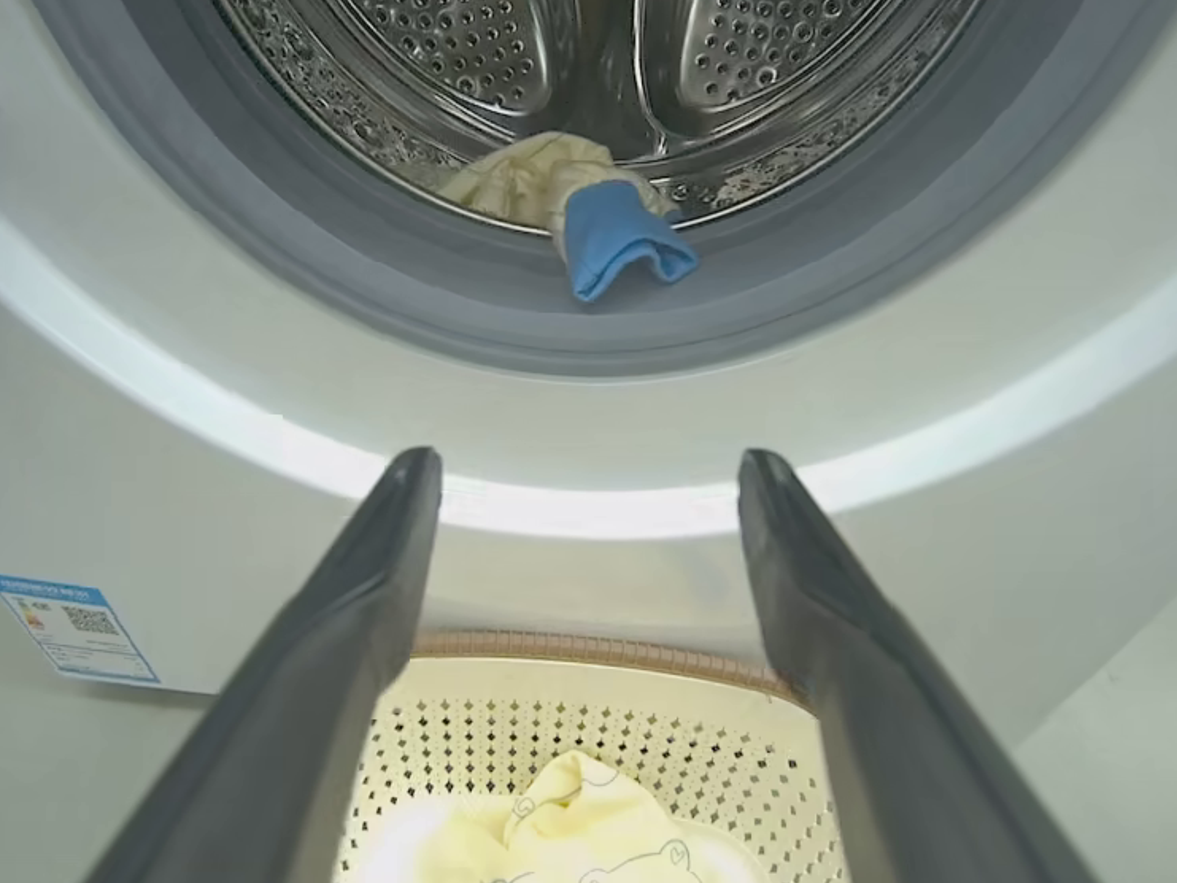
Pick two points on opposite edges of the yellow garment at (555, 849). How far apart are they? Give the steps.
Physical size ≈ 17.6 cm
Endpoints: (369, 849), (693, 849)
Size in pixels = 693 - 369 = 324 px
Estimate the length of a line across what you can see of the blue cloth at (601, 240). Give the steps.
Physical size ≈ 4.0 cm
Endpoints: (566, 249), (668, 224)
Size in pixels = sqrt((668 - 566)^2 + (249 - 224)^2) = 105 px
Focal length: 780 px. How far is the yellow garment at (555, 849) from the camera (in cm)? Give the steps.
Depth = focal length * physical size / size in pixels = 780 * 17.6 / 324 = 42.4 cm
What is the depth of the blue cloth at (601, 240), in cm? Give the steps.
Depth = focal length * physical size / size in pixels = 780 * 4.0 / 105 = 29.7 cm
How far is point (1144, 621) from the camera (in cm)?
35.4
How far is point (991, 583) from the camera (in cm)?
34.1
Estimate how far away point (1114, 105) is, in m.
0.222
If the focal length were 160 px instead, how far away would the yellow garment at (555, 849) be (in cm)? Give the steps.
Depth = focal length * physical size / size in pixels = 160 * 17.6 / 324 = 8.7 cm
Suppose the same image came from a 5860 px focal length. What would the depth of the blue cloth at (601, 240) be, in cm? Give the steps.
Depth = focal length * physical size / size in pixels = 5860 * 4.0 / 105 = 223.2 cm
